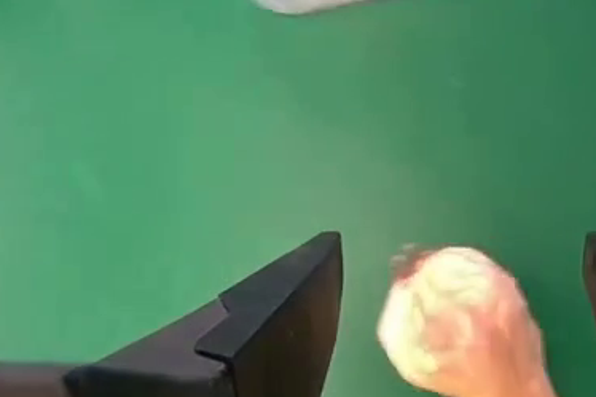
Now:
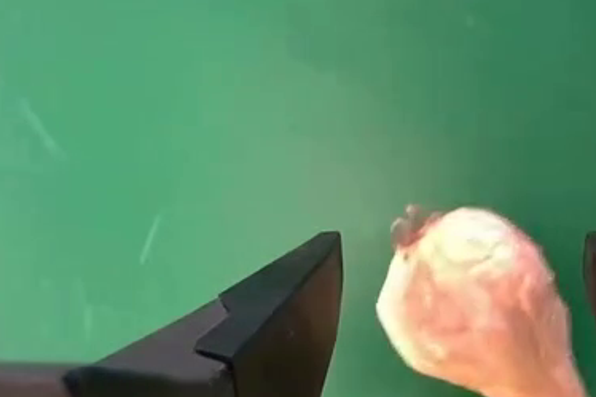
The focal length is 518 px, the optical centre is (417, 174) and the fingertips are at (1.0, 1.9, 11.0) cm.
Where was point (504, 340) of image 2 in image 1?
[485, 356]
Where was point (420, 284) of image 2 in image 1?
[413, 310]
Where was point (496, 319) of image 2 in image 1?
[478, 339]
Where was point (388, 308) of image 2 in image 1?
[385, 330]
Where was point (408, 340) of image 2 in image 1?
[403, 356]
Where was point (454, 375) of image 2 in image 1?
[443, 386]
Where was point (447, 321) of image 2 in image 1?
[436, 340]
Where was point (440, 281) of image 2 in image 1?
[430, 307]
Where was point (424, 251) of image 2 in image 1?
[418, 282]
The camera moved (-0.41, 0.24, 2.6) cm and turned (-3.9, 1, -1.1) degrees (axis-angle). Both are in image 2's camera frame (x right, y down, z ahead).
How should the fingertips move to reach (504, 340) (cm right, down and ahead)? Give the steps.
In image 1: (485, 356)
Lens distortion: small
Corrected for the turn = (485, 356) rotated by (3.9, -1, 1.1) degrees = (471, 318)
Parallax in x = 471 - 504 = -33 px
Pixels from centre = 471 - 417 = 54 px
Depth = (focal length × move right - pixels from centre × move ahead) / parallax = (518 × (-0.41) - 54 × 2.6) / (-33) = (-212.38 - 140.4) / (-33) = -352.78 / (-33) = 10.7 cm
Right of the camera = (x - centre x) × depth / focal length = (504 - 417) × 10.7 / 518 = 1.8 cm
Down from the camera = (y - centre y) × depth / focal length = (340 - 174) × 10.7 / 518 = 3.4 cm
From the fingertips = (right, down, depth) - fingertips = (1.8, 3.4, 10.7) - (1.0, 1.9, 11.0) = (0.8, 1.5, -0.3) cm
Would closing now pinch that exact spot? maybe
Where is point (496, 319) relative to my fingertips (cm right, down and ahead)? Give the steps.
In image 1: (478, 339)
Lens distortion: small
Corrected for the turn = (478, 339) rotated by (3.9, -1, 1.1) degrees = (465, 302)
Parallax in x = 465 - 496 = -31 px
Pixels from centre = 465 - 417 = 48 px
Depth = (focal length × move right - pixels from centre × move ahead) / parallax = (518 × (-0.41) - 48 × 2.6) / (-31) = (-212.38 - 124.8) / (-31) = -337.18 / (-31) = 10.9 cm
Right of the camera = (x - centre x) × depth / focal length = (496 - 417) × 10.9 / 518 = 1.7 cm
Down from the camera = (y - centre y) × depth / focal length = (319 - 174) × 10.9 / 518 = 3.1 cm
From the fingertips = (right, down, depth) - fingertips = (1.7, 3.1, 10.9) - (1.0, 1.9, 11.0) = (0.7, 1.2, -0.1) cm
Would closing now pinch that exact spot? maybe
